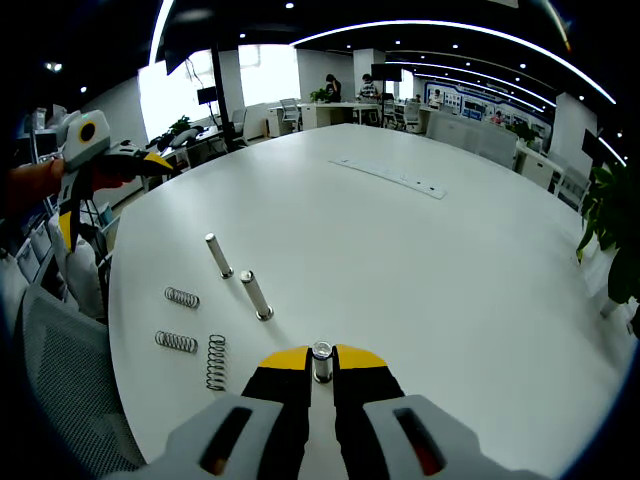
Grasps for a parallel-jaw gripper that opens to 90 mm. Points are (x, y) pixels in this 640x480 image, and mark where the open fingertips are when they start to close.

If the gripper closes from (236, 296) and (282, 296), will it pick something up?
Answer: Yes

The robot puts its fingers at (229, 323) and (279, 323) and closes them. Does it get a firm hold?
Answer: No

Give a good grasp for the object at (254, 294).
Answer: [[240, 306], [274, 290]]

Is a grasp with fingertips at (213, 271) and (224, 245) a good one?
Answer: Yes

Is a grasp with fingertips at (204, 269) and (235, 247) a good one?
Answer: Yes

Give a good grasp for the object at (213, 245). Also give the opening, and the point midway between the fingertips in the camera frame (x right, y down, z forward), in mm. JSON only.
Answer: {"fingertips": [[207, 257], [232, 257]], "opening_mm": 34, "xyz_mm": [-117, 11, 218]}

